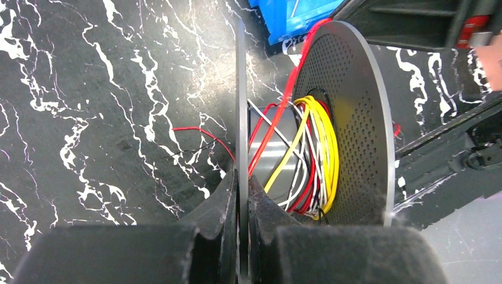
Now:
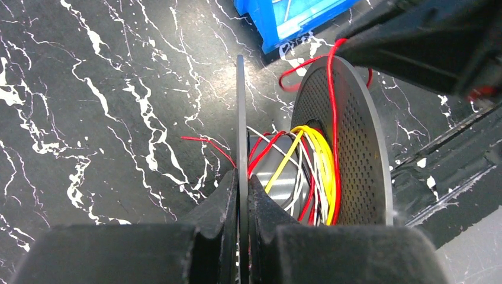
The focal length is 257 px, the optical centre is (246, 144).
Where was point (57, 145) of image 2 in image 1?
[56, 104]
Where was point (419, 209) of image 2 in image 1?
hidden
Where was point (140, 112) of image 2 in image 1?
[144, 83]
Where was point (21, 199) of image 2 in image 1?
[10, 154]
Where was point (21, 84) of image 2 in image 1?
[27, 39]
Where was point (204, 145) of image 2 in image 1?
[202, 122]
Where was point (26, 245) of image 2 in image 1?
[9, 201]
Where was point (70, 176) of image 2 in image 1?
[66, 136]
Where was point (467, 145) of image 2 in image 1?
[434, 152]
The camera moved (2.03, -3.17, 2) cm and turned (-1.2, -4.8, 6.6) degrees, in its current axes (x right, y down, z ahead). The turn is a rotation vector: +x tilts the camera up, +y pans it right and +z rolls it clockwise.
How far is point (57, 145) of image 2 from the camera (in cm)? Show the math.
Match in image 1: (56, 104)
Lens distortion: small
Corrected for the turn = (56, 104) rotated by (1.2, 4.8, -6.6) degrees = (84, 121)
Disparity in x = 84 - 57 = 27 px
Pixels from centre = 84 - 246 = -162 px
Depth = (focal length × move right - pixels from centre × move ahead) / disparity = (257 × 2.03 - (-162) × 2) / 27 = (521.71 - (-324)) / 27 = 845.71 / 27 = 31.3 cm
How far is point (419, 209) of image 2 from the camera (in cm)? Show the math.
Match in image 1: hidden, so can't triangulate
Depth ≈ 34.3 cm
